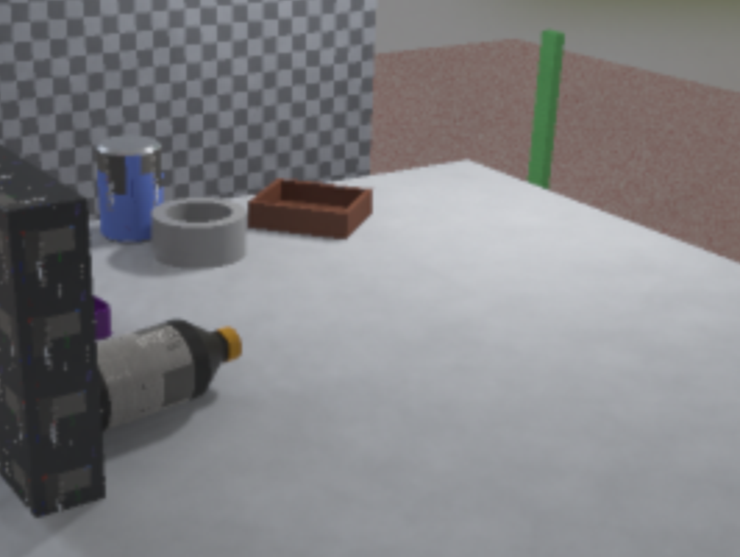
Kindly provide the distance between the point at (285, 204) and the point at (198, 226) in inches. 6.4 inches.
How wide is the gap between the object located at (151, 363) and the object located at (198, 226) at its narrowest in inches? 10.5 inches.
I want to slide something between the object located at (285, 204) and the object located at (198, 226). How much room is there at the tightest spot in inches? 1.9 inches.
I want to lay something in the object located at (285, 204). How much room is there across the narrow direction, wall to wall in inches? 3.7 inches.
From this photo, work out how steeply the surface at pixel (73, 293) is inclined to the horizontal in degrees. 90 degrees.
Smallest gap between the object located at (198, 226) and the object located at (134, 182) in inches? 0.5 inches.
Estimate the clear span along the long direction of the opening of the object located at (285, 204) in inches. 4.4 inches.
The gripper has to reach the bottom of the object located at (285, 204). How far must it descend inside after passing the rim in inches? 1.0 inches.
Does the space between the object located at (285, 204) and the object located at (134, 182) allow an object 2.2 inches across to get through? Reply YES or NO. YES.
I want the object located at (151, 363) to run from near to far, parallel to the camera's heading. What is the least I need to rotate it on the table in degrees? 44 degrees.
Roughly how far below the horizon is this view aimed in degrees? 21 degrees.
